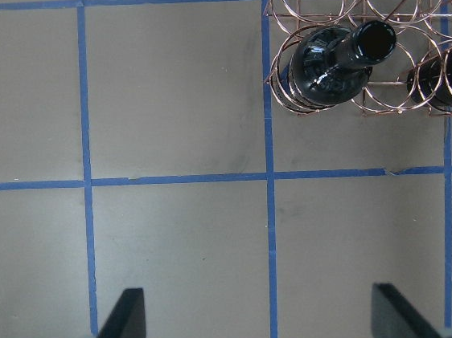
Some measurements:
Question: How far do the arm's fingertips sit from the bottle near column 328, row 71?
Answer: It's 21.2 centimetres.

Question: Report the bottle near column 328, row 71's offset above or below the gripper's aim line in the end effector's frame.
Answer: It's 11.5 centimetres up.

